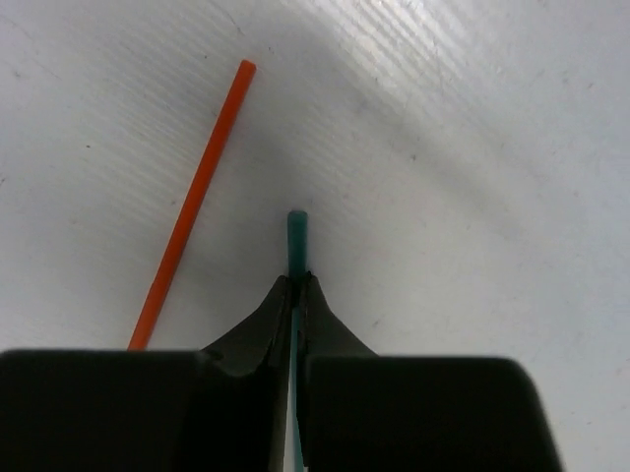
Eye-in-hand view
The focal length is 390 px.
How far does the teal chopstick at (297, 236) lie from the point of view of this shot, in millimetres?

Approximately 137mm

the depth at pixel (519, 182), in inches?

Approximately 5.2in

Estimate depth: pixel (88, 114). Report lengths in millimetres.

Approximately 116mm

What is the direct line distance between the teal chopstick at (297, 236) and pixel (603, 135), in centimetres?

Approximately 10.7cm

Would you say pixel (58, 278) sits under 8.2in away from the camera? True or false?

True

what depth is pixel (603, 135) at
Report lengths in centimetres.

Approximately 12.5cm

